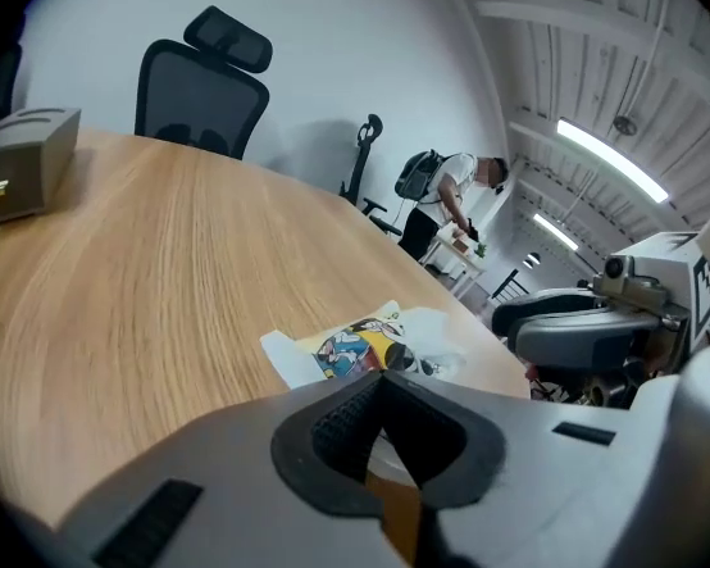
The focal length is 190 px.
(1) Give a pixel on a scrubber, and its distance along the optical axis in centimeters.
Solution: I don't see a scrubber.
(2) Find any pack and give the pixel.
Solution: x=355, y=344
